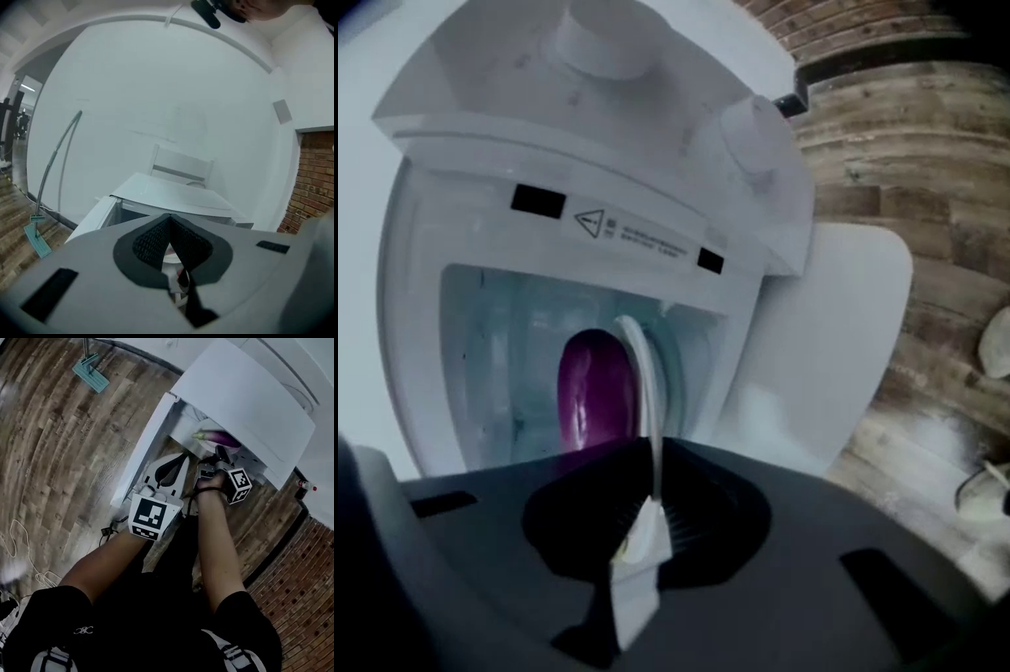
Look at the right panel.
Taking depth into account, the thin white plate at pixel (642, 393) and the spot at pixel (770, 415) are 0.121 m apart.
From the viewpoint of this photo, the thin white plate at pixel (642, 393) is 0.115 m away.
The estimated depth of the spot at pixel (762, 401) from the camera is 0.171 m.
The camera is separated from the spot at pixel (661, 382) by 0.221 m.
Looking through the camera, the spot at pixel (770, 415) is about 0.163 m away.
For the spot at pixel (746, 331) versus the spot at pixel (663, 377), the deeper object is the spot at pixel (663, 377).
Straight-line distance, the spot at pixel (746, 331) to the spot at pixel (762, 401): 0.065 m.
